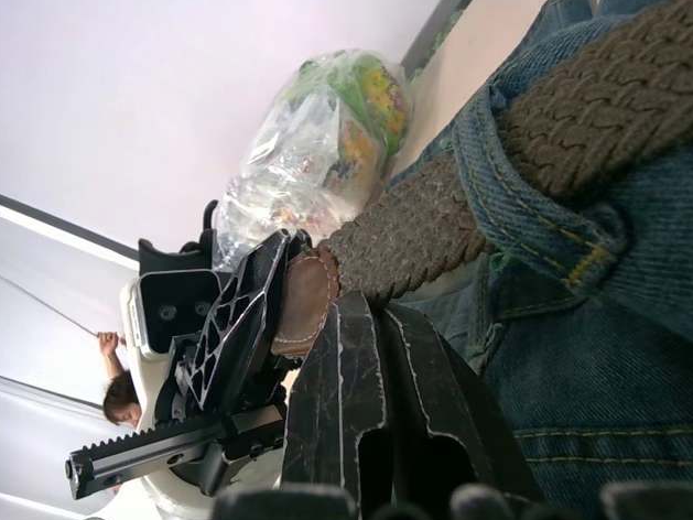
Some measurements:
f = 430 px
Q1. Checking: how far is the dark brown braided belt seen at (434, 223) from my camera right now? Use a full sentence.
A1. The estimated depth of the dark brown braided belt seen at (434, 223) from the camera is 89 millimeters.

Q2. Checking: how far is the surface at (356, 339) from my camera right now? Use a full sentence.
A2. The estimated depth of the surface at (356, 339) from the camera is 73 millimeters.

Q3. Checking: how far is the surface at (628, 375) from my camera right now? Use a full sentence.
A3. The estimated depth of the surface at (628, 375) from the camera is 126 millimeters.

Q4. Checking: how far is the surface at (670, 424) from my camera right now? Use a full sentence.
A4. The estimated depth of the surface at (670, 424) from the camera is 112 millimeters.

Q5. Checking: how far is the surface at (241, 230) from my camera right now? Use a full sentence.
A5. The estimated depth of the surface at (241, 230) from the camera is 638 millimeters.

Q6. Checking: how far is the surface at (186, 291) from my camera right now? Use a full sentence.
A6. The estimated depth of the surface at (186, 291) from the camera is 202 millimeters.

